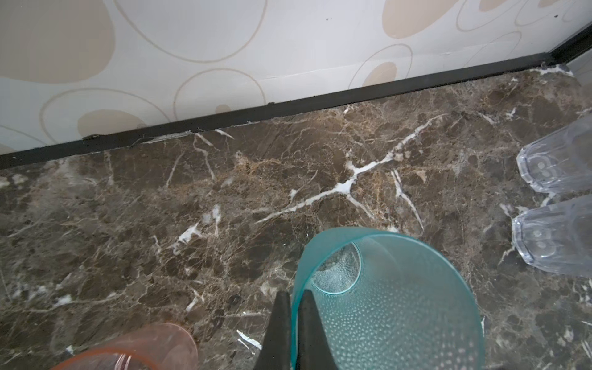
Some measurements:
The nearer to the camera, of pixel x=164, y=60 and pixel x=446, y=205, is pixel x=164, y=60.
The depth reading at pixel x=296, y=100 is 269 millimetres.
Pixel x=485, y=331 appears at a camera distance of 213 millimetres.
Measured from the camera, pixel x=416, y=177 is 249 millimetres away.
